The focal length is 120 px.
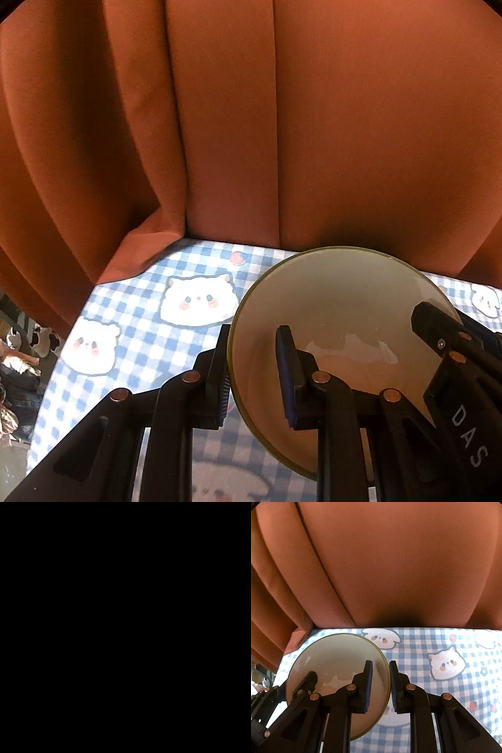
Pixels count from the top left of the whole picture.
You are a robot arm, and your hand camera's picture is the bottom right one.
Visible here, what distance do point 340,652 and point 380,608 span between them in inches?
6.63

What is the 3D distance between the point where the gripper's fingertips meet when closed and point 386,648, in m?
0.165

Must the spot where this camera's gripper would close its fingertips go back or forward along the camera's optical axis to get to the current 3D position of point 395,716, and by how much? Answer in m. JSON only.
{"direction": "forward", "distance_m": 0.057}

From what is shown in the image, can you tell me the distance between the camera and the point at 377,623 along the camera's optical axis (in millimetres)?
329

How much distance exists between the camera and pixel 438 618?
288mm

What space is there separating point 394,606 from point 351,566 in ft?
0.442

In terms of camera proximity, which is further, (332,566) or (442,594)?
(442,594)

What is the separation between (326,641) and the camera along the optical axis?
0.456 ft

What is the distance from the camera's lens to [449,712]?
0.149 ft

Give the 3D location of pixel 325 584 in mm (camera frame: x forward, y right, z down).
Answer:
(214, -103, -88)

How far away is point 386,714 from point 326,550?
12.80 inches

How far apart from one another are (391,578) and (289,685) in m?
0.235

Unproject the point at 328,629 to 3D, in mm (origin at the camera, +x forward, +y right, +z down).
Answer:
(355, -150, 5)

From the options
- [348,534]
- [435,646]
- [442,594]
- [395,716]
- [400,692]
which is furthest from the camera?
[435,646]

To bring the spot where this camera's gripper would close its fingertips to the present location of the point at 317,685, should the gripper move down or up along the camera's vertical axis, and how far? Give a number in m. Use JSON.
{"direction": "down", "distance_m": 0.032}

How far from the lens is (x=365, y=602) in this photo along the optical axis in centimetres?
26.6

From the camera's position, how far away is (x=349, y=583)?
0.224 meters

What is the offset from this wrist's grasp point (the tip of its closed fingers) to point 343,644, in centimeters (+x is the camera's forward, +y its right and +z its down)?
(1.2, -4.4, -2.3)

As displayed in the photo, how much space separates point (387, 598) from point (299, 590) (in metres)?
0.197

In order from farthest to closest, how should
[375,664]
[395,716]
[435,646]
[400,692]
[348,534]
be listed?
[435,646] → [395,716] → [348,534] → [375,664] → [400,692]

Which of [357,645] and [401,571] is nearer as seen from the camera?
[357,645]

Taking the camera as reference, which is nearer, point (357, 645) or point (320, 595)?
point (357, 645)

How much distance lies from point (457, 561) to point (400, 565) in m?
0.109

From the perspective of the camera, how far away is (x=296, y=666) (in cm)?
12.0

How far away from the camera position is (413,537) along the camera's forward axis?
14.0 centimetres

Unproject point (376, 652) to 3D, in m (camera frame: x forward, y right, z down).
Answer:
(0.117, 0.000, 0.025)

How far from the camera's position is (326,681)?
0.446ft
